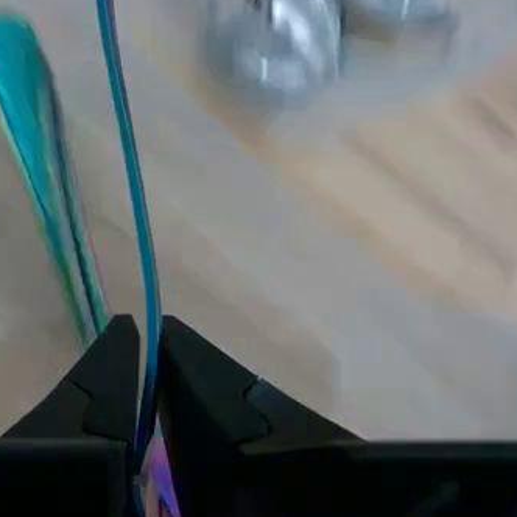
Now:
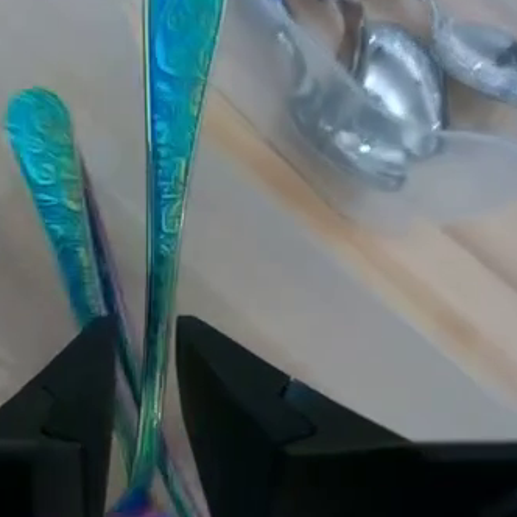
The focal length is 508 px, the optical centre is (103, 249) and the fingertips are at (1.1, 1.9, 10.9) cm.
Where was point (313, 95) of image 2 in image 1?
[223, 27]
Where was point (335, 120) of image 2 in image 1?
[245, 47]
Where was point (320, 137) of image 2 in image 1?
[235, 66]
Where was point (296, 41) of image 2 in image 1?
out of view
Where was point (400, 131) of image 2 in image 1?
[304, 53]
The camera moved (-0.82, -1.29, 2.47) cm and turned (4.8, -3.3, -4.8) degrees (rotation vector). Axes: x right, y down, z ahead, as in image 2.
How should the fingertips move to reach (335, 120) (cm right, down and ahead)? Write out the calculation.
In image 1: (245, 47)
Lens distortion: small
Corrected for the turn = (245, 47) rotated by (-4.8, 3.3, 4.8) degrees = (287, 105)
Parallax in x = 287 - 335 = -48 px
Pixels from centre = 287 - 103 = 184 px
Depth = (focal length * move right - pixels from centre * move ahead) / parallax = (508 * (-0.82) - 184 * 2.47) / (-48) = (-416.56 - 454.48) / (-48) = -871.04 / (-48) = 18.1 cm
Right of the camera = (x - centre x) * depth / focal length = (335 - 103) * 18.1 / 508 = 8.3 cm
Down from the camera = (y - centre y) * depth / focal length = (120 - 249) * 18.1 / 508 = -4.6 cm
From the fingertips = (right, down, depth) - fingertips = (8.3, -4.6, 18.1) - (1.1, 1.9, 10.9) = (7.2, -6.5, 7.2) cm
Would the fingertips close on that exact spot? no
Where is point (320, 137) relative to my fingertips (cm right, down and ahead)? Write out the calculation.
In image 1: (235, 66)
Lens distortion: small
Corrected for the turn = (235, 66) rotated by (-4.8, 3.3, 4.8) degrees = (276, 123)
Parallax in x = 276 - 320 = -44 px
Pixels from centre = 276 - 103 = 173 px
Depth = (focal length * move right - pixels from centre * move ahead) / parallax = (508 * (-0.82) - 173 * 2.47) / (-44) = (-416.56 - 427.31) / (-44) = -843.87 / (-44) = 19.2 cm
Right of the camera = (x - centre x) * depth / focal length = (320 - 103) * 19.2 / 508 = 8.2 cm
Down from the camera = (y - centre y) * depth / focal length = (137 - 249) * 19.2 / 508 = -4.2 cm
From the fingertips = (right, down, depth) - fingertips = (8.2, -4.2, 19.2) - (1.1, 1.9, 10.9) = (7.1, -6.1, 8.3) cm
Would the fingertips close on that exact spot? no
